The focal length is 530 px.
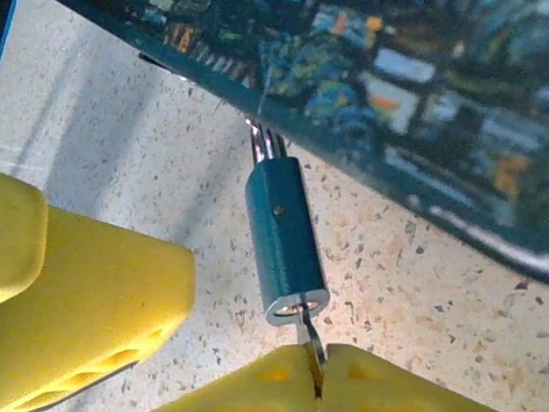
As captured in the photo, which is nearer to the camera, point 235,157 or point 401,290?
point 401,290

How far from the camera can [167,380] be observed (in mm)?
203

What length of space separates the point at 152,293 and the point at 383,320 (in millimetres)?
56

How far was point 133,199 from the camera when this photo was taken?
25.0 cm

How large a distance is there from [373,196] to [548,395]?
0.062m

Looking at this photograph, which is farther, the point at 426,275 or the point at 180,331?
the point at 180,331

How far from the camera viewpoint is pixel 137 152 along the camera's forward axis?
25.4 centimetres

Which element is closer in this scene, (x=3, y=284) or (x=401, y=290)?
(x=3, y=284)

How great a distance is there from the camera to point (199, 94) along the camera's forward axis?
0.718 feet

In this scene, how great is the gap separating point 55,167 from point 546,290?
1.016ft

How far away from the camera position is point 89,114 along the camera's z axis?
312mm

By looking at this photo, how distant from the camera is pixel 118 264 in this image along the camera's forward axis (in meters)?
0.131

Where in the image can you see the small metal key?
(310, 335)

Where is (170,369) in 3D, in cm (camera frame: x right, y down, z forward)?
(-3.8, 6.0, 20.3)

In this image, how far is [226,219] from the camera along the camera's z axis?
0.624 ft

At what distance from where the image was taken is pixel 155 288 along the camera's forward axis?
128 mm

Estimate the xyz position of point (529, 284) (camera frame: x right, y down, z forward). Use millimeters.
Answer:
(51, 16, 105)

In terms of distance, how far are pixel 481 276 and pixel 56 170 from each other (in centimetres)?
29.1
